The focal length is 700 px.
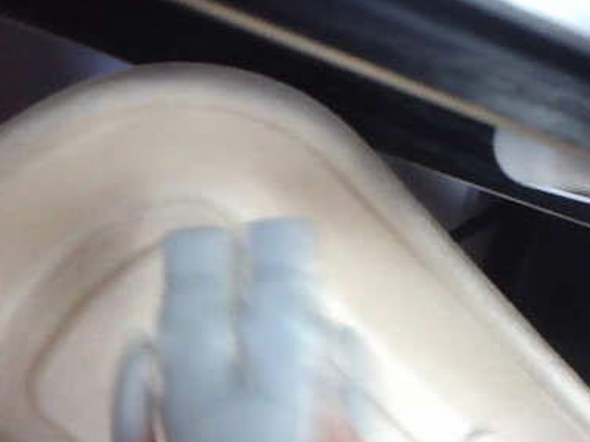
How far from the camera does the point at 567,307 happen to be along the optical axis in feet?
0.607

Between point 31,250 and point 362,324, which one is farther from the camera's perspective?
point 362,324

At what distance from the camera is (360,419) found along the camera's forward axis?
0.174m

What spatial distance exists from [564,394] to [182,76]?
0.096 m

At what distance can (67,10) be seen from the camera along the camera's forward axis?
0.118 m

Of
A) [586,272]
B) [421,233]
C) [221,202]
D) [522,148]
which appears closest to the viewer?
[522,148]

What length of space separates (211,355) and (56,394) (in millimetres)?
75

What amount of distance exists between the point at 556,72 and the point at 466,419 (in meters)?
0.136

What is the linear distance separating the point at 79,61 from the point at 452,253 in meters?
0.090

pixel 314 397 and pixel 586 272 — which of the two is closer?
pixel 314 397

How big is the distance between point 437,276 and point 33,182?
0.242 ft

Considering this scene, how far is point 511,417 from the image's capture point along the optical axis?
16.8 centimetres

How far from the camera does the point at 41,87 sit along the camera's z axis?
157mm

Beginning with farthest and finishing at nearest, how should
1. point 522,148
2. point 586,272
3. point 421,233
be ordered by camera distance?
point 586,272, point 421,233, point 522,148

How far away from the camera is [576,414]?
0.467 feet

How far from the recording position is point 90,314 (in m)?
0.162

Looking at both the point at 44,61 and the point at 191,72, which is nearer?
the point at 191,72

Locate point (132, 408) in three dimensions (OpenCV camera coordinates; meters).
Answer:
(-0.024, 0.028, 0.109)

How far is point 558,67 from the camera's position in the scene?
0.199ft

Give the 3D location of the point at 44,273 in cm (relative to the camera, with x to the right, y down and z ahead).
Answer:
(-5.1, 1.1, 15.1)

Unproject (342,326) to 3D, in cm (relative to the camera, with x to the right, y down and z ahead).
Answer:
(1.1, 2.5, 16.9)

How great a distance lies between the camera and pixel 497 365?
15.0 centimetres
